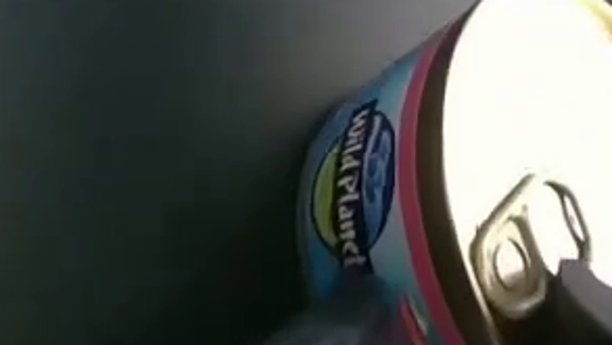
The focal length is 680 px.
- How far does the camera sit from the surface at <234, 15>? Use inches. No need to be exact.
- 5 inches
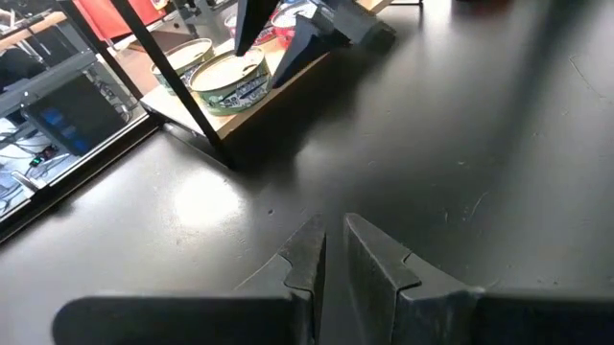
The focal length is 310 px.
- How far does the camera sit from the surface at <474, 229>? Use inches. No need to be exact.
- 8 inches
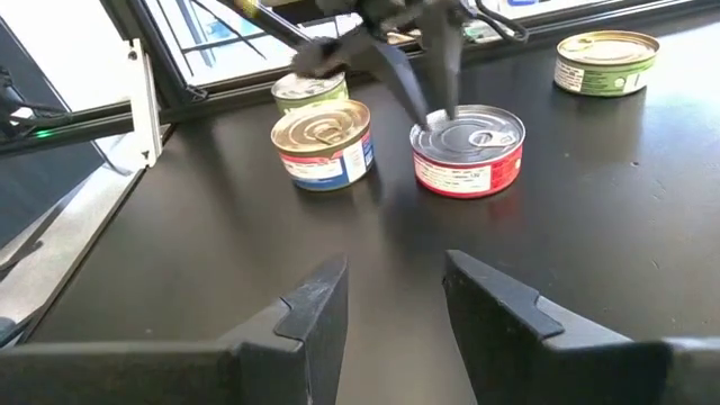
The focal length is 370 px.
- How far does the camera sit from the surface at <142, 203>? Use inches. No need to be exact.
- 14 inches
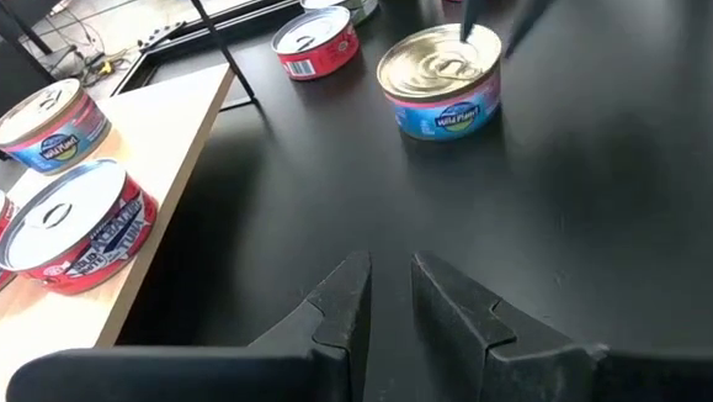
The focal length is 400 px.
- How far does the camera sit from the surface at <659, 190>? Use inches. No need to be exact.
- 8 inches
